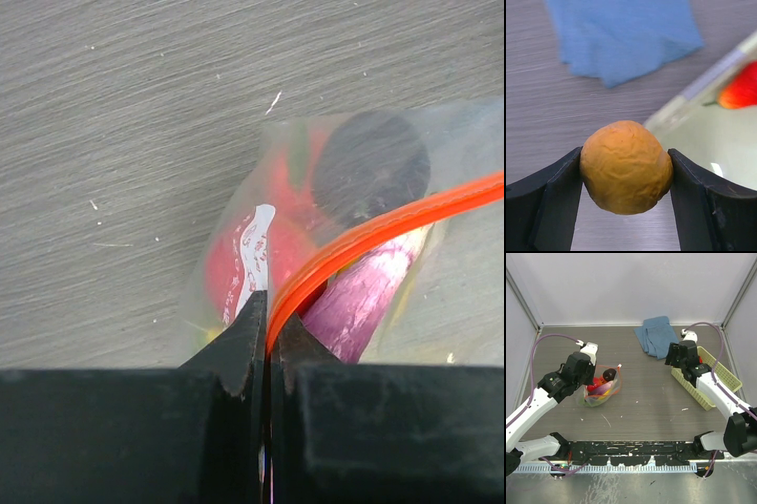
(1) Check which of pixel (318, 442) and the zip-top bag @ (483, 294) is farther from the camera. Reply in plain English.
Solution: The zip-top bag @ (483, 294) is more distant.
(2) Can you tell how far pixel (264, 47) is from the camera? Reply in plain English.
Solution: The camera is 36.4 centimetres from pixel (264, 47).
(3) How far away does pixel (20, 312) sit from the point where this was shot? Reply in plain English.
Solution: Depth: 38.6 centimetres.
(4) Tell me the distance between the camera and pixel (486, 437). Reply in plain English.
Solution: The depth is 3.0 centimetres.
